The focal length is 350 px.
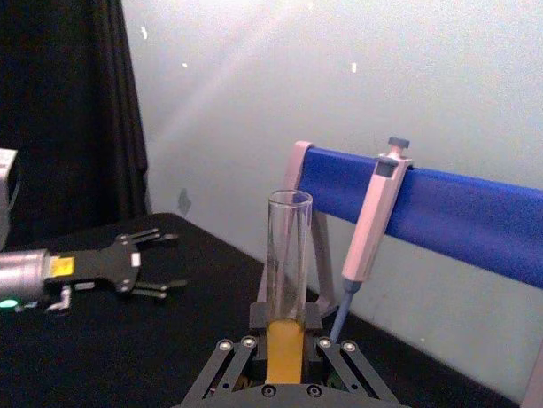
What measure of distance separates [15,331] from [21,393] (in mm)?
130

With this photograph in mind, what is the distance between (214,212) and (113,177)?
382 mm

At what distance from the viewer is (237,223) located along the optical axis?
73.9 cm

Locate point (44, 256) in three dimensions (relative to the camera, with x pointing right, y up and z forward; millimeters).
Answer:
(-250, -58, 379)

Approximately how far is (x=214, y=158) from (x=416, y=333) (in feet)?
1.645

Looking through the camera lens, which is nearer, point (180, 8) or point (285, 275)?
point (285, 275)

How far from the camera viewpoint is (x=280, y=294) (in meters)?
0.133

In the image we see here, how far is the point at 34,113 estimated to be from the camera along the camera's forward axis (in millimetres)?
837

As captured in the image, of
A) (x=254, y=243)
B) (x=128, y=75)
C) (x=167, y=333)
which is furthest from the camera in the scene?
(x=128, y=75)

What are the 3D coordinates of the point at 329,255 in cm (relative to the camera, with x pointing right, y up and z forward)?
(8.4, -7.4, 50.6)

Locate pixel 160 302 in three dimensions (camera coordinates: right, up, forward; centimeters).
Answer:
(-12.5, -11.1, 39.3)

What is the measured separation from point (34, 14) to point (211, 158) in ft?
1.783

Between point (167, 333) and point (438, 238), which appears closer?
point (438, 238)

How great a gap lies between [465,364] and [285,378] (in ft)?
1.307

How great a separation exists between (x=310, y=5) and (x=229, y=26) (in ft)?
0.624

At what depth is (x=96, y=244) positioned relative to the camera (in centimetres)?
76.4

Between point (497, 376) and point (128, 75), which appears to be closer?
point (497, 376)

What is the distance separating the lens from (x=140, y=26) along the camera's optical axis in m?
0.858

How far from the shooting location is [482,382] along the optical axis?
42.2 cm

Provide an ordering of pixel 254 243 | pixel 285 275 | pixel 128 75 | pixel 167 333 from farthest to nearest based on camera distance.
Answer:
pixel 128 75
pixel 254 243
pixel 167 333
pixel 285 275

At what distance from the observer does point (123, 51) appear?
0.915 m

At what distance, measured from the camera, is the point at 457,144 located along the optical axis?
386 millimetres

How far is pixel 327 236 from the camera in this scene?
0.484m
